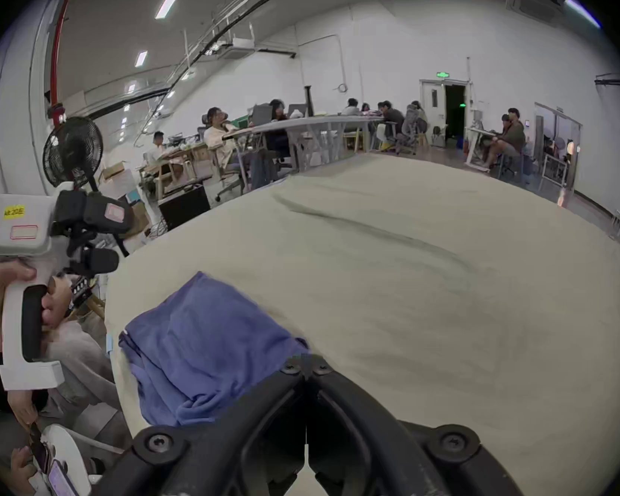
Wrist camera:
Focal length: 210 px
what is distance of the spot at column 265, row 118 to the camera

Roughly 197.7 cm from the viewpoint.

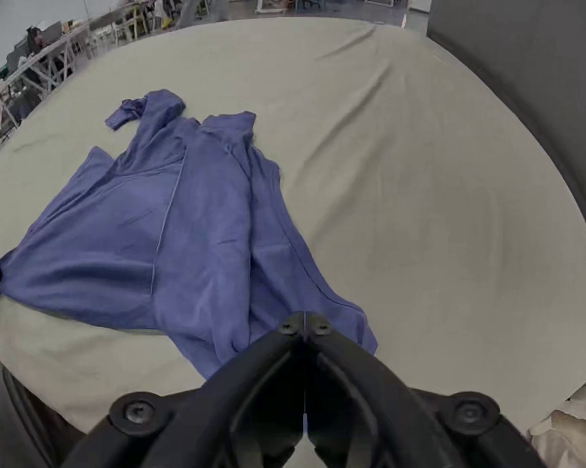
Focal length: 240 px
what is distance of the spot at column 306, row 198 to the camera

Roughly 28.1 cm from the viewpoint.

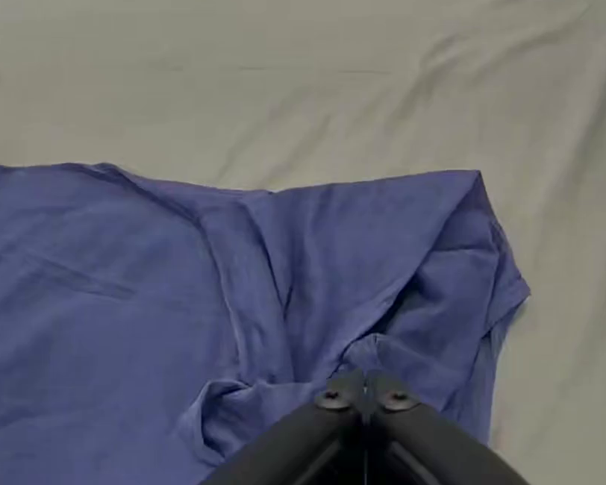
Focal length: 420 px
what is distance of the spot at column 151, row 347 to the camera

Roughly 26.2 cm from the viewpoint.

